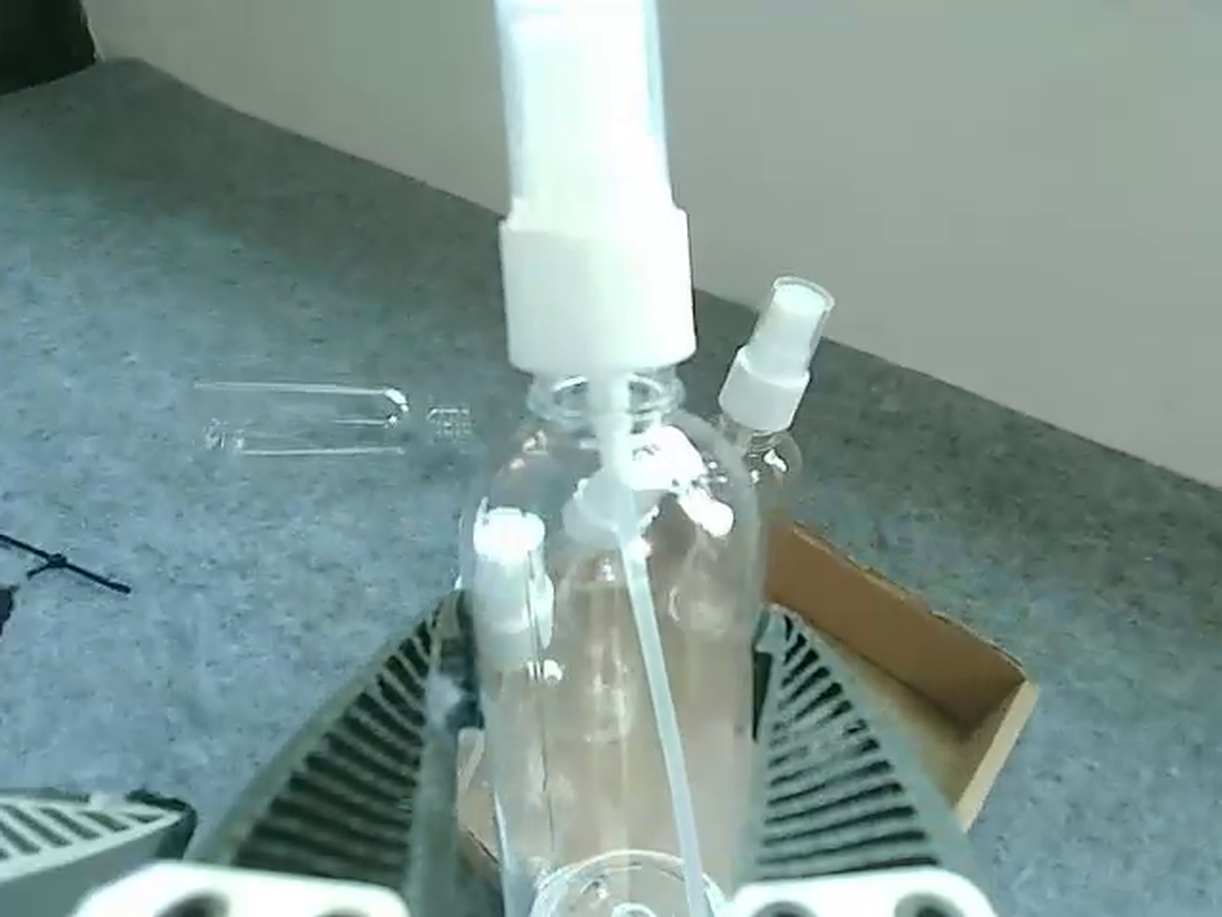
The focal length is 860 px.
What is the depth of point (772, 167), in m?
0.43
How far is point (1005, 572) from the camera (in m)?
0.36
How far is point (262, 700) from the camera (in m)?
0.29
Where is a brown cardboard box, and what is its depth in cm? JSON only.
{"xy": [961, 698], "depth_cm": 30.2}
